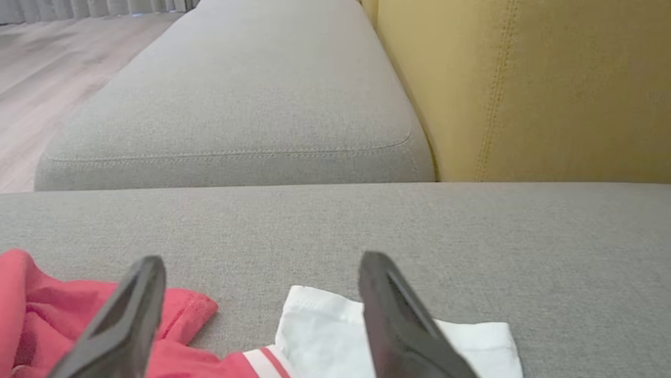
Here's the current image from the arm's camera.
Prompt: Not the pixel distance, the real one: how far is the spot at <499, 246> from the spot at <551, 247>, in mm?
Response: 35 mm

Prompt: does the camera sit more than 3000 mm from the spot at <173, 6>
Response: yep

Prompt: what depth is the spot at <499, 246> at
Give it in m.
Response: 0.365 m

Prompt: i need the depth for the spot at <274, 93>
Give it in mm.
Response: 718 mm

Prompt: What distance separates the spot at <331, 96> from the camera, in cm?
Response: 71.7 cm

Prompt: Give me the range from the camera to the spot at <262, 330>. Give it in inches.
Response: 11.0 in

